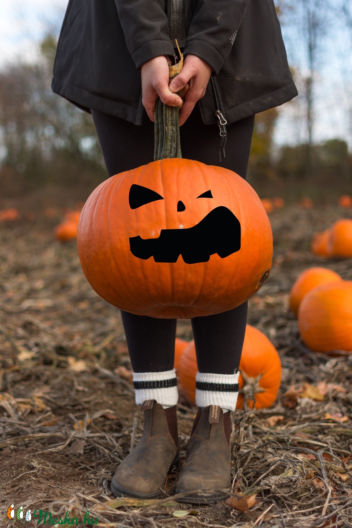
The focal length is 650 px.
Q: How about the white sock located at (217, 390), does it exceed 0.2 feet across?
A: Yes.
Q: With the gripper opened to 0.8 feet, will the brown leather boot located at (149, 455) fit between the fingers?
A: Yes.
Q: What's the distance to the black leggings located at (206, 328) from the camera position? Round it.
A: 5 feet.
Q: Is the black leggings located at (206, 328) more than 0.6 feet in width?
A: Yes.
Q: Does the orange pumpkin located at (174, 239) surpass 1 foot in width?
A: Yes.
